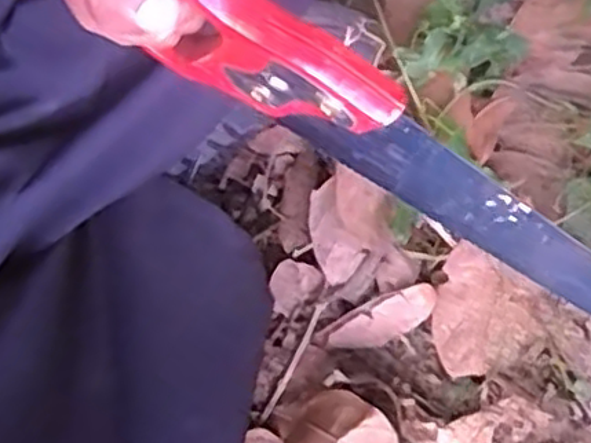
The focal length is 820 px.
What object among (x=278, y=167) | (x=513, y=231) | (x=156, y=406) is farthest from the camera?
(x=278, y=167)

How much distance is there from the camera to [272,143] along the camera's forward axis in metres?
0.553

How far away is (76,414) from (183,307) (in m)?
0.085

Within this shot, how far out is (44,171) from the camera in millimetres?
425

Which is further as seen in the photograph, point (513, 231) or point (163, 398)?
point (163, 398)

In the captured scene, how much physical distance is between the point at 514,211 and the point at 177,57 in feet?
0.527

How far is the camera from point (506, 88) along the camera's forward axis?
1.782ft

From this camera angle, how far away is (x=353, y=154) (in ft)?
1.208

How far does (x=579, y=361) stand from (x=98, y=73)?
0.324 m

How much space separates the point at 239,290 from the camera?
502mm

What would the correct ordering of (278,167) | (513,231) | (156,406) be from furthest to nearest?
(278,167)
(156,406)
(513,231)

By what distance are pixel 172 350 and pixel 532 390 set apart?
21.2 centimetres

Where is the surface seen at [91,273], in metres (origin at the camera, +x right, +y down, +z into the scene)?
(-0.107, 0.026, 0.466)

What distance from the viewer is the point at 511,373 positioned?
0.493m

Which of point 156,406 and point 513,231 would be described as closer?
point 513,231

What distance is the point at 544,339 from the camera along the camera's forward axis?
19.62 inches

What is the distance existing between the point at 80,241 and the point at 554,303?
0.925ft

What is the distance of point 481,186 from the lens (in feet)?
1.053

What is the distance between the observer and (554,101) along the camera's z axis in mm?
535

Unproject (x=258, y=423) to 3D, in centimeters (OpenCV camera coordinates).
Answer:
(-2.0, 11.9, 51.8)

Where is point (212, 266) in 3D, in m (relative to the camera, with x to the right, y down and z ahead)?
(-0.046, 0.025, 0.497)

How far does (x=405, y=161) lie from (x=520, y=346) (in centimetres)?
20.7
